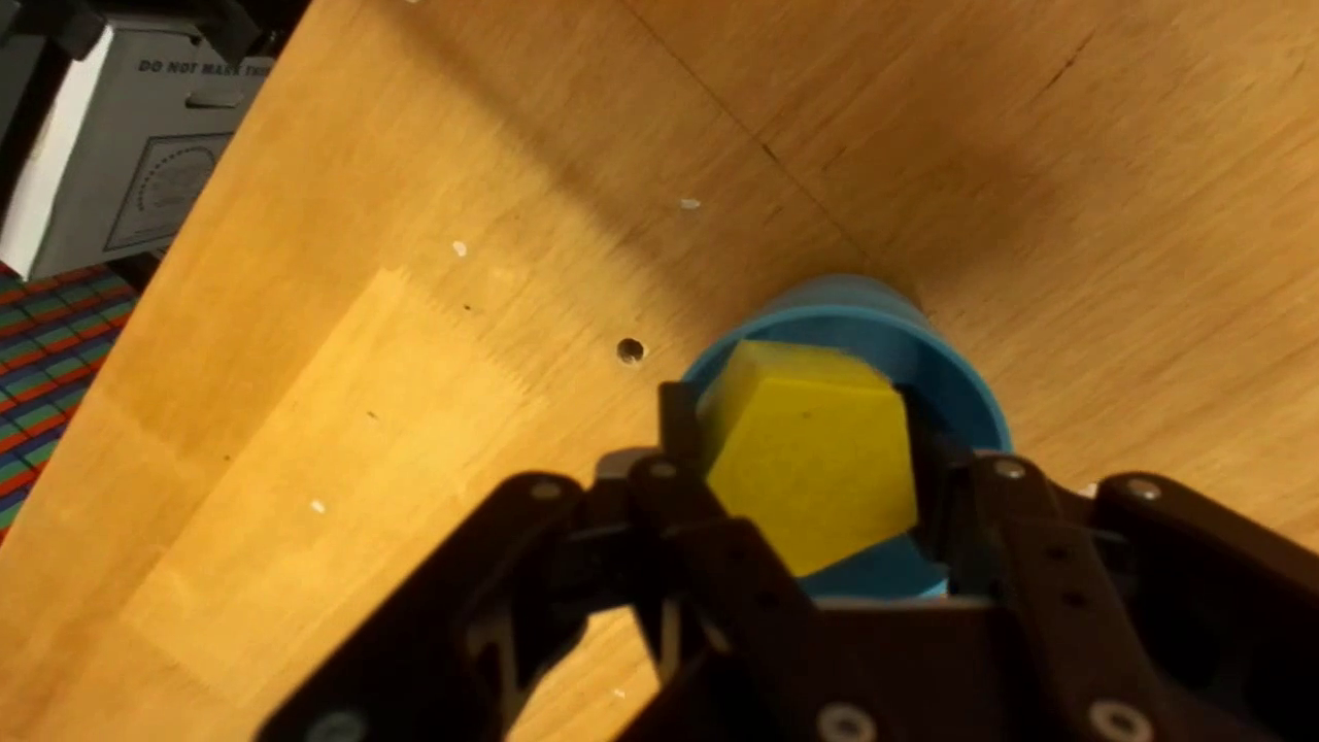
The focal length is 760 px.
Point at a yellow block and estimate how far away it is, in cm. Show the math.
Position in the image: (804, 413)
Endpoints: (796, 345), (819, 568)
Apparent size = sqrt((819 - 796)^2 + (568 - 345)^2) = 224 px
Real size ≈ 4.5 cm
Distance from the camera = focal length * real size / apparent size = 760 * 4.5 / 224 = 15.3 cm
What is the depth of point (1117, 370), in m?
0.227
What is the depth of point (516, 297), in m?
0.264
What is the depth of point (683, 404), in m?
0.153
